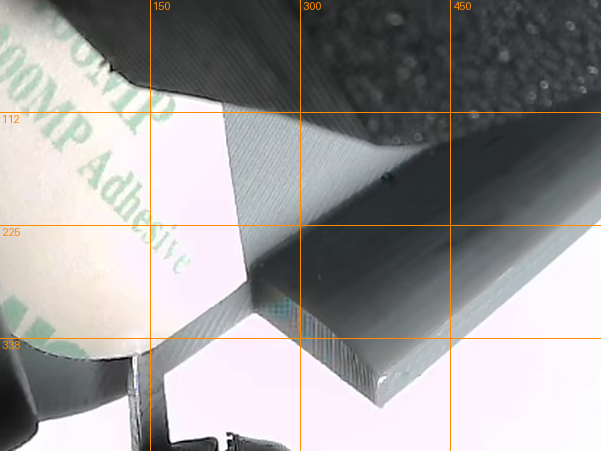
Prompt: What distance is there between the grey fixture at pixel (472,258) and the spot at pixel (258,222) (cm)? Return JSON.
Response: {"result_cm": 2.7}

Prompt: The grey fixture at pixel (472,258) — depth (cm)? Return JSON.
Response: {"result_cm": 12.1}

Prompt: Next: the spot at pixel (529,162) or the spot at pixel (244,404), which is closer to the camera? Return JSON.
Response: {"result": "spot at pixel (529,162)"}

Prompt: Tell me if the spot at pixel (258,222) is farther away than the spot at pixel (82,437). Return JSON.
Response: {"result": false}

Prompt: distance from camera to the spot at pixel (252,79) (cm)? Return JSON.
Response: {"result_cm": 6.3}

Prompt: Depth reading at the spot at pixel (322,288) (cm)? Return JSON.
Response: {"result_cm": 11.7}

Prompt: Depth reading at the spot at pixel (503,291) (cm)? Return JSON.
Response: {"result_cm": 12.3}

